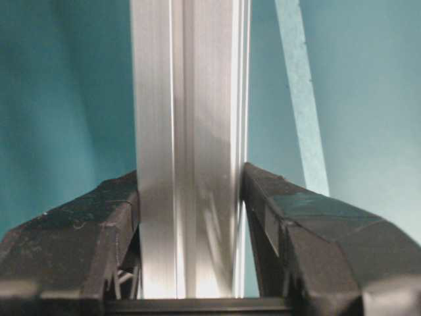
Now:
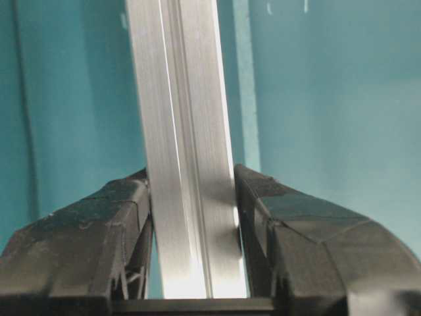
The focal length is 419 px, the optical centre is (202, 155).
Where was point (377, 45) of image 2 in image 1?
out of view
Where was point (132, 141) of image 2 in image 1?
[124, 100]
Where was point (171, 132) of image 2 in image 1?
moved
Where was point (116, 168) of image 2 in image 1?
[106, 142]
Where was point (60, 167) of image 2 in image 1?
[30, 149]
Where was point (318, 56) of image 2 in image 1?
out of view
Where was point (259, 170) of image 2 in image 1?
[316, 121]
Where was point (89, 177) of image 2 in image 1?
[72, 159]
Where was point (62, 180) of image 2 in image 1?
[35, 167]
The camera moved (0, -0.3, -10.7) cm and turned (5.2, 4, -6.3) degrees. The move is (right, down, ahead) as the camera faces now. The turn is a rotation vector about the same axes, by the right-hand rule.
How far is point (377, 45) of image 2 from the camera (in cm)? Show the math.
Match in image 1: out of view, so can't triangulate
Estimated depth ≈ 32.0 cm
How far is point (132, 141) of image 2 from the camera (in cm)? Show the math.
Match in image 1: (124, 100)
Lens distortion: small
With the camera's turn undone = (124, 100) rotated by (-5.2, -4, 6.3) degrees = (99, 128)
Disparity in x = 99 − 132 = -33 px
Pixels from centre = 99 − 202 = -103 px
Depth = (focal length × move right − pixels from centre × move ahead) ÷ disparity = (419 × 0 − (-103) × (-10.7)) ÷ (-33) = (0 − 1102.1) ÷ (-33) = -1102.1 ÷ (-33) = 33.4 cm
